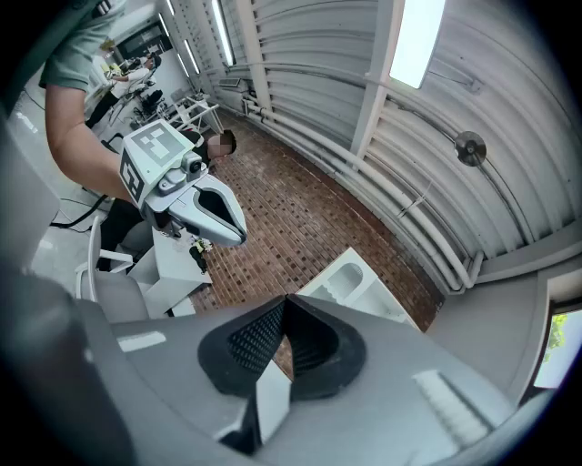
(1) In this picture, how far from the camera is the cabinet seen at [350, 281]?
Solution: ~113.5 cm
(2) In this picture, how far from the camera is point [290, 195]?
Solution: ~162.4 cm
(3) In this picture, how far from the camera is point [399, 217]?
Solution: ~108.6 cm
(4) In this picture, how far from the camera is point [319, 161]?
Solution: ~158.2 cm
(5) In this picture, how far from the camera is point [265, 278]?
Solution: ~130.2 cm
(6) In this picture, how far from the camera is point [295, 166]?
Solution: ~180.2 cm
